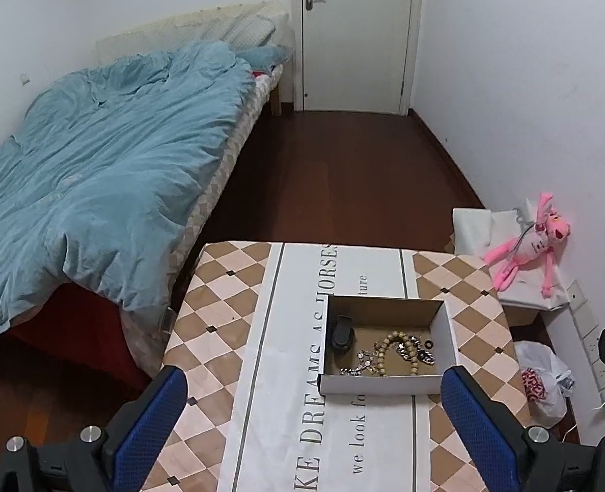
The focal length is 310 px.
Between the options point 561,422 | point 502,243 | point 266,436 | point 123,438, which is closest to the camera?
point 123,438

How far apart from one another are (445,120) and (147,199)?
71.12 inches

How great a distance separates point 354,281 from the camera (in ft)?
1.742

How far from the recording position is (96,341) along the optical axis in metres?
0.547

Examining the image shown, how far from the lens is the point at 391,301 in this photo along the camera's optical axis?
42.0cm

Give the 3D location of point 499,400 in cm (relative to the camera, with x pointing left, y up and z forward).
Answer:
(-29.3, -22.2, 35.4)

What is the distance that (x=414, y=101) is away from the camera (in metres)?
2.221

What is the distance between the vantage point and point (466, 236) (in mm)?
979

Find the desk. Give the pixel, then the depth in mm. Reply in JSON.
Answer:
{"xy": [218, 339], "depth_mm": 450}

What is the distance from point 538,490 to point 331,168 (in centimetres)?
172.1

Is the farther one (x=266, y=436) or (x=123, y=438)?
(x=266, y=436)

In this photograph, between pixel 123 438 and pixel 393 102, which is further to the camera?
pixel 393 102

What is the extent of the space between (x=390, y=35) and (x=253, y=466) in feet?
8.272

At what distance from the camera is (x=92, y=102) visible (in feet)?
4.500

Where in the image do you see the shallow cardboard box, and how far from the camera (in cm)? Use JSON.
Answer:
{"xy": [381, 382], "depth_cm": 34.4}

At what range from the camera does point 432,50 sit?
67.03 inches

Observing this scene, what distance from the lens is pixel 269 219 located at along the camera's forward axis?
1366 millimetres

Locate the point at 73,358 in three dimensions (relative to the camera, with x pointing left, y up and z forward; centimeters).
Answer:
(62.1, -28.0, 63.2)

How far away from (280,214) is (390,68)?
1.608 m
